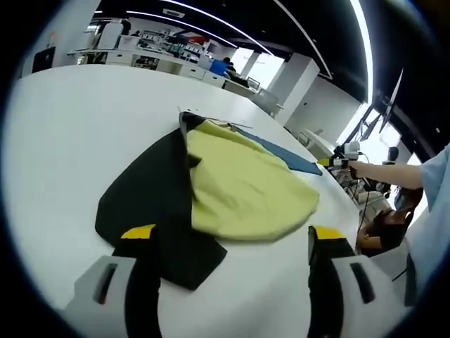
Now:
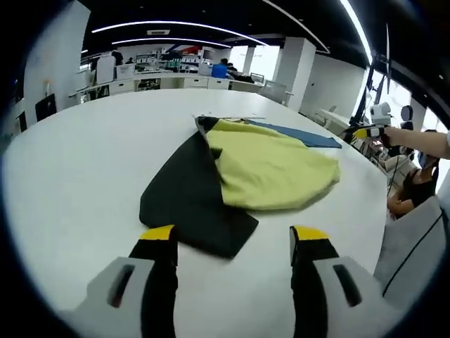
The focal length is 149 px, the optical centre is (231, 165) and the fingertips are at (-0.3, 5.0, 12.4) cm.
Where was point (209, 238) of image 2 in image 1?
[171, 266]
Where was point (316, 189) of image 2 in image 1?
[293, 221]
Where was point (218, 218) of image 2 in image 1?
[184, 241]
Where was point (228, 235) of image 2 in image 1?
[192, 263]
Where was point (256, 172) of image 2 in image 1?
[232, 193]
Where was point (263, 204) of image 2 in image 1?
[234, 232]
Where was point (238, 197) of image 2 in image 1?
[208, 220]
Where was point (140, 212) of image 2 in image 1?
[96, 219]
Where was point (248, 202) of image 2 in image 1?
[218, 228]
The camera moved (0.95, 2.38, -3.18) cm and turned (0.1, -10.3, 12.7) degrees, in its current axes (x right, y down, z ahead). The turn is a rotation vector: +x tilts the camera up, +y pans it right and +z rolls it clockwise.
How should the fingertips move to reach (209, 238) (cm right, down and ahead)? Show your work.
Match in image 1: (171, 266)
Lens distortion: too large to triangulate
Depth ≈ 14.7 cm
Right of the camera ≈ -2.5 cm
Down from the camera ≈ 8.0 cm
From the fingertips = (right, down, depth) - fingertips = (-2.5, 8.0, 14.7) - (-0.3, 5.0, 12.4) = (-2.2, 3.0, 2.3) cm
If I closed now, would that point be between the fingertips? no
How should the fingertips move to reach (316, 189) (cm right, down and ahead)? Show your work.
Match in image 1: (293, 221)
Lens distortion: too large to triangulate
Depth ≈ 23.3 cm
Right of the camera ≈ 15.0 cm
Down from the camera ≈ 4.3 cm
From the fingertips = (right, down, depth) - fingertips = (15.0, 4.3, 23.3) - (-0.3, 5.0, 12.4) = (15.3, -0.7, 10.9) cm
If I closed now, would that point be between the fingertips? no
